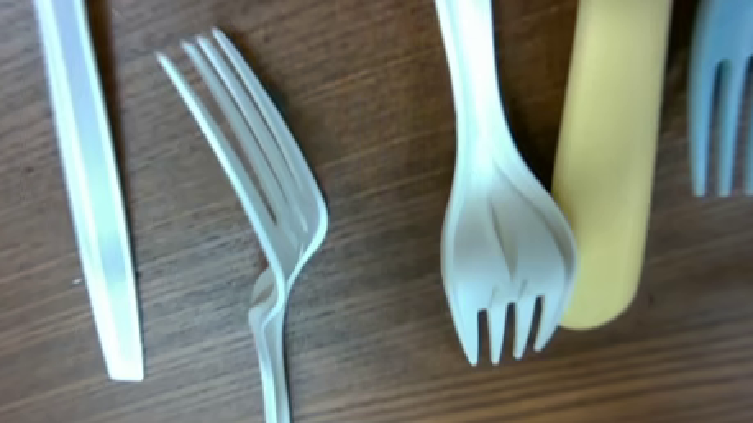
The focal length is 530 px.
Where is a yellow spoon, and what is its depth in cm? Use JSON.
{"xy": [609, 118], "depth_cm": 9.9}
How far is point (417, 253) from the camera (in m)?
0.124
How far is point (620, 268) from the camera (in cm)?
11.7
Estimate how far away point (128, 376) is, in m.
0.143
